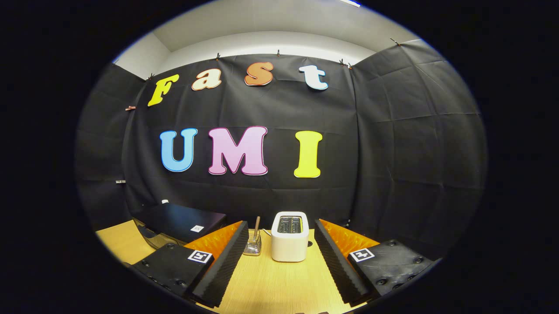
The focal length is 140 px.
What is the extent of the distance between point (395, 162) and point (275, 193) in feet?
2.483

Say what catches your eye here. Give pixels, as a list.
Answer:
- pale wooden table (270, 283)

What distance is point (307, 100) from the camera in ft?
2.795

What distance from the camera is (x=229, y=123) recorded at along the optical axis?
798mm

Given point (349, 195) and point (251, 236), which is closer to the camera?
point (251, 236)

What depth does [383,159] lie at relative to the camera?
0.732m

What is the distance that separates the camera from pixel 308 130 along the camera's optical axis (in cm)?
85.7

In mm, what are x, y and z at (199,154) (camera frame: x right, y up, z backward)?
(-521, 62, -780)

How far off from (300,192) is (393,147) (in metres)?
0.662

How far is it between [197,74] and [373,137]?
1400mm

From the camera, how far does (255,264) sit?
1.224ft

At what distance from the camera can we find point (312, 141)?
861 mm

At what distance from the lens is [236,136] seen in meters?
0.806

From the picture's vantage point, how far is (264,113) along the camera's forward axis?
823 mm

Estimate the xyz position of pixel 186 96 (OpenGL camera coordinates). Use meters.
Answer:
(-0.702, 0.554, -0.746)

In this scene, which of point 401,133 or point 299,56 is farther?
point 299,56

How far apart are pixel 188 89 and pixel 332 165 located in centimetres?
120.4

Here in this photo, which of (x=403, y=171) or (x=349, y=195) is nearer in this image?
(x=403, y=171)
